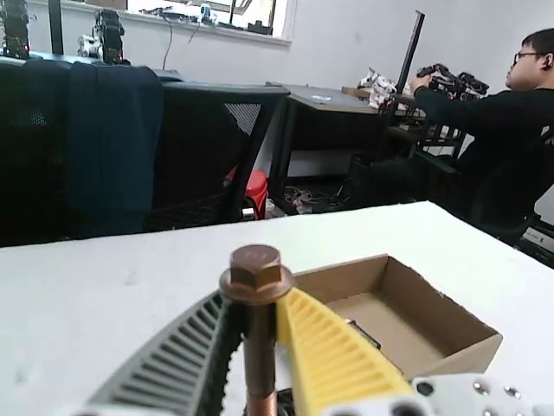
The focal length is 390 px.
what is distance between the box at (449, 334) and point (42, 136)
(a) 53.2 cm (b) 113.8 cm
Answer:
a
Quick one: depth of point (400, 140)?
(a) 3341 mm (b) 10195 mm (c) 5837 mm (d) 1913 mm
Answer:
d
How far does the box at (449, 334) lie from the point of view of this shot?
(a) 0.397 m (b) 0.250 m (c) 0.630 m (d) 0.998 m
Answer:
a
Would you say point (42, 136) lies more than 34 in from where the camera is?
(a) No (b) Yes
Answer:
a
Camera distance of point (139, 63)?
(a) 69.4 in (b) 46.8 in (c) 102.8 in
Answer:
a
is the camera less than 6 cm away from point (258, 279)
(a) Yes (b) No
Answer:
b
